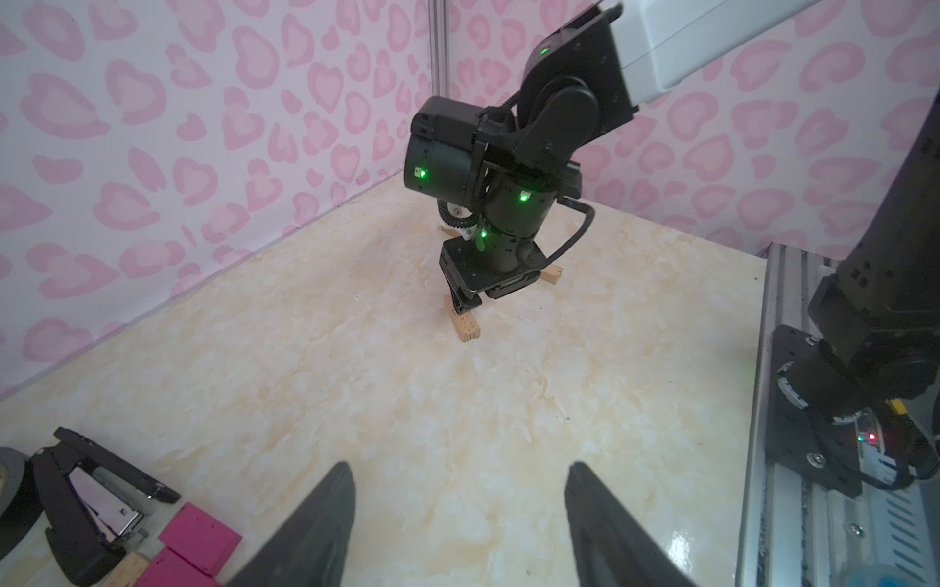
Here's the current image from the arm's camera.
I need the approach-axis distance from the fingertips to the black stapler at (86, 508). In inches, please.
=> 4.5 in
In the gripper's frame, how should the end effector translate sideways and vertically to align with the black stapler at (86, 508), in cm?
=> Left by 32.7 cm, down by 20.1 cm
